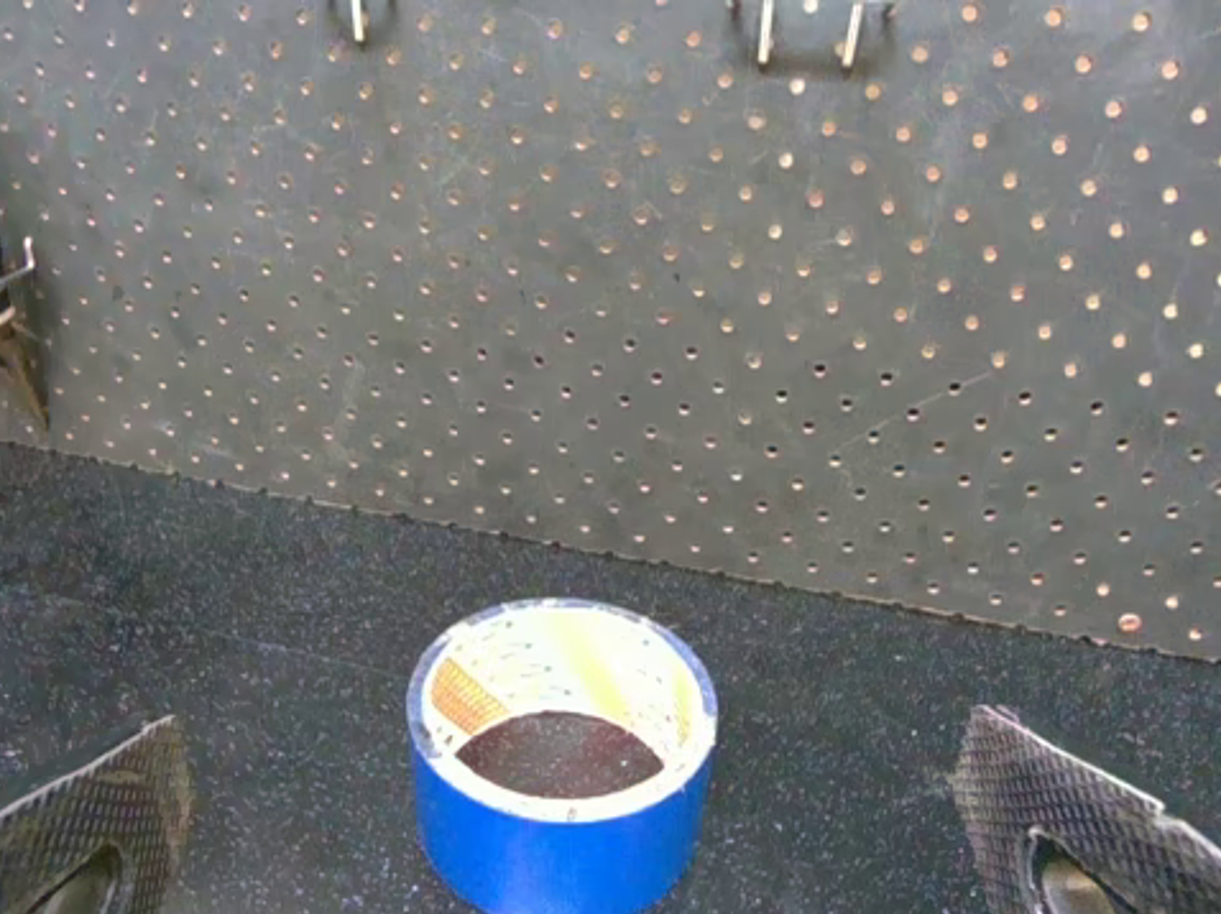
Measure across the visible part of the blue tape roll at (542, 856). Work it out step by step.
True size ≈ 8.2 cm
Edge pixels: (415, 758), (711, 758)
Size in pixels = 711 − 415 = 296 px
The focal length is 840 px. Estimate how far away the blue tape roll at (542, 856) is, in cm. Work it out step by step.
Distance from the camera = focal length × true size / size in pixels = 840 × 8.2 / 296 = 23.3 cm
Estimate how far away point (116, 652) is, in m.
0.328
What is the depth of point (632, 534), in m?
0.389
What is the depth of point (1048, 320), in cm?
30.6
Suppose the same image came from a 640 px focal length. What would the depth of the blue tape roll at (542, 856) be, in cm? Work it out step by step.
Distance from the camera = focal length × true size / size in pixels = 640 × 8.2 / 296 = 17.7 cm
